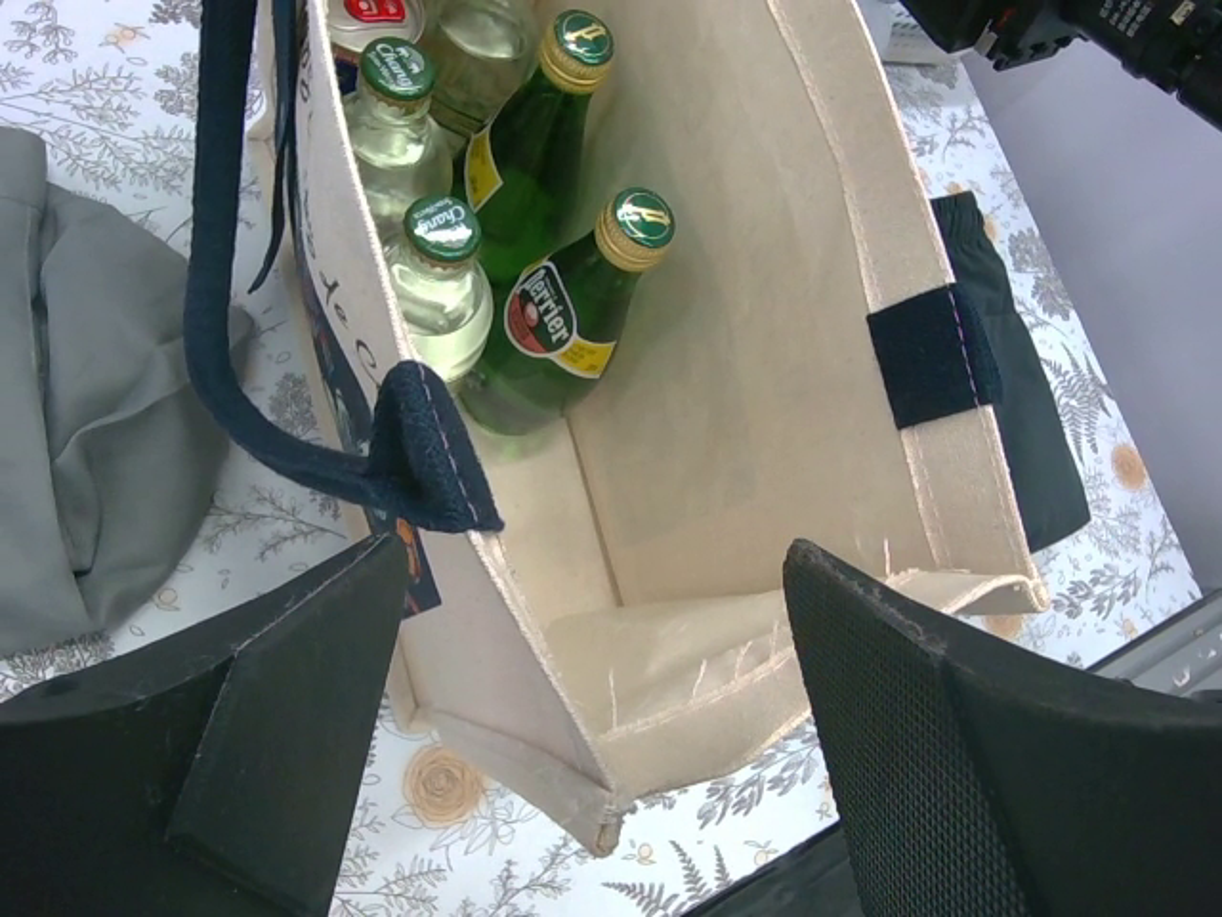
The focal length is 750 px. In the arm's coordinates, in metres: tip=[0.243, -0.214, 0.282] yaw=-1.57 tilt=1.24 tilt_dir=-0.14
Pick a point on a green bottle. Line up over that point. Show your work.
Green bottle: pixel (558, 325)
Going straight down, the gripper lands at: (387, 656)
Error right in the picture ≈ 0.038 m
Error up in the picture ≈ 0.127 m
Picture right, in the arm's axes = (cos(yaw), sin(yaw)) = (cos(-1.57), sin(-1.57)) = (0.001, -1.000)
Picture up, in the arm's axes = (-sin(yaw), cos(yaw)) = (1.000, 0.001)
Move = error right × picture right + error up × picture up = 0.038 × (0.001, -1.000) + 0.127 × (1.000, 0.001) = (0.127, -0.038) m
Target = tip + move = (0.243, -0.214) + (0.127, -0.038) = (0.370, -0.252) m
Length of the move = √(0.127² + (-0.038)²) = 0.133 m
Already lined up (within 0.02 m)? 0.133 ≥ 0.02, so no
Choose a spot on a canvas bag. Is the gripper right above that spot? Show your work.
Canvas bag: pixel (520, 663)
Going straight down, the gripper lands at: (387, 656)
Error right in the picture ≈ -0.006 m (measured in the arm's xy plane; from this camera angle, the point appears right of the landing spot)
Error up in the picture ≈ -0.020 m
Picture right, in the arm's axes = (cos(yaw), sin(yaw)) = (cos(-1.57), sin(-1.57)) = (0.001, -1.000)
Picture up, in the arm's axes = (-sin(yaw), cos(yaw)) = (1.000, 0.001)
Move = error right × picture right + error up × picture up = -0.006 × (0.001, -1.000) + (-0.020) × (1.000, 0.001) = (-0.020, 0.006) m
Target = tip + move = (0.243, -0.214) + (-0.020, 0.006) = (0.223, -0.208) m
Length of the move = √((-0.020)² + 0.006²) = 0.021 m
Lined up (within 0.02 m)? 0.021 ≥ 0.02, so no
